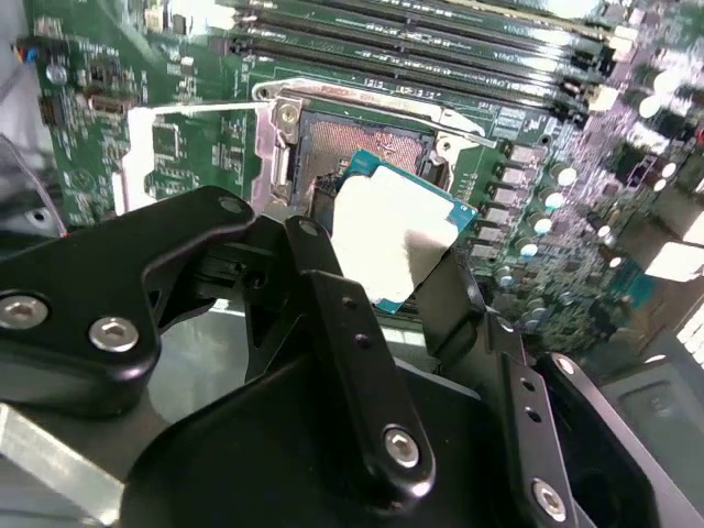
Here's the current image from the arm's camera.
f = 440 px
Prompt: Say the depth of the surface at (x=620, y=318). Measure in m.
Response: 0.231 m

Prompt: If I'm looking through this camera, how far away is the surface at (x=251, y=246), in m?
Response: 0.104 m

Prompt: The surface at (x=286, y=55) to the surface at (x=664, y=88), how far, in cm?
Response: 15.4 cm

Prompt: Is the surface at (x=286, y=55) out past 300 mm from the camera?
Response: no

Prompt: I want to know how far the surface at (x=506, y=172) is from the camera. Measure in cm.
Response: 19.6 cm

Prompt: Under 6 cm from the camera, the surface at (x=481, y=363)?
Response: no

